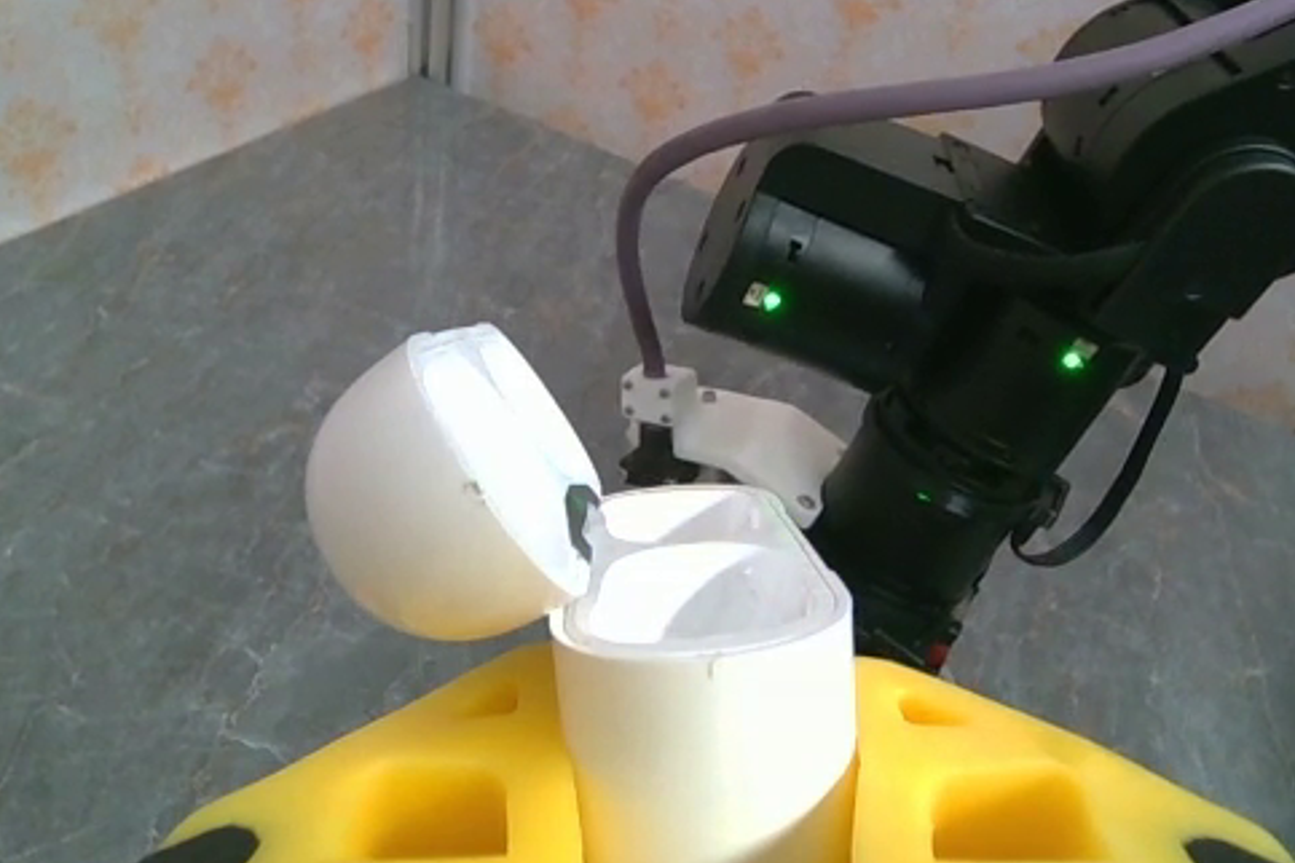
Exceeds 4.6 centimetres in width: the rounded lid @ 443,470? No.
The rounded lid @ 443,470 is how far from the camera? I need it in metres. Maybe 0.065 metres.
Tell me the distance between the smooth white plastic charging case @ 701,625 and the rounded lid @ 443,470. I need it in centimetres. Around 2.1 centimetres.
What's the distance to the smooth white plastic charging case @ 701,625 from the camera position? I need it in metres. About 0.072 metres from the camera.
